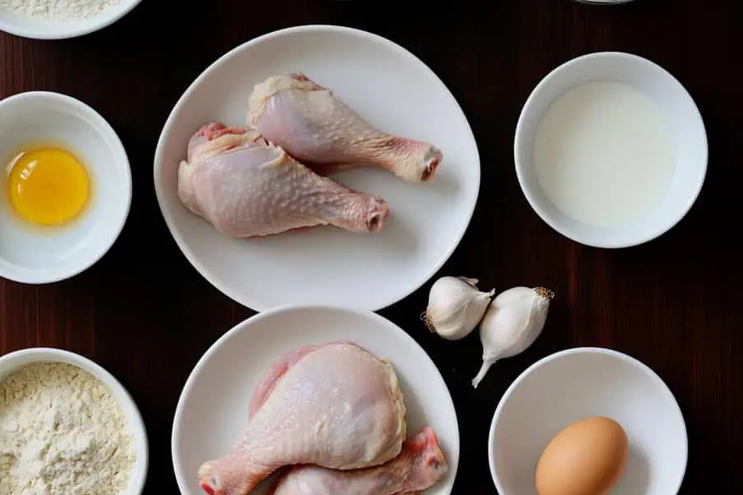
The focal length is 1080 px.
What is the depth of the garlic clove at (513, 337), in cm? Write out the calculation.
Edge pixels: (525, 287), (475, 388)
Physical size ≈ 6.1 cm
Size in the image = √((525 − 475)² + (388 − 287)²) = 113 px
Distance = focal length × physical size / size in the image = 1080 × 6.1 / 113 = 58.3 cm
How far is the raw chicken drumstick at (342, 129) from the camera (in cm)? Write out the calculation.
Edge pixels: (255, 86), (427, 181)
Physical size ≈ 10.5 cm
Size in the image = √((427 − 255)² + (181 − 86)²) = 196 px
Distance = focal length × physical size / size in the image = 1080 × 10.5 / 196 = 57.9 cm
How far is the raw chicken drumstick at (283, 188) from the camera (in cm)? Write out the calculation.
Edge pixels: (195, 133), (377, 231)
Physical size ≈ 10.9 cm
Size in the image = √((377 − 195)² + (231 − 133)²) = 207 px
Distance = focal length × physical size / size in the image = 1080 × 10.9 / 207 = 56.9 cm
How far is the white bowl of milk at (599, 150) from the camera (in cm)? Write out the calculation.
Edge pixels: (610, 52), (610, 248)
Physical size ≈ 10.8 cm
Size in the image = 248 − 52 = 196 px
Distance = focal length × physical size / size in the image = 1080 × 10.8 / 196 = 59.5 cm
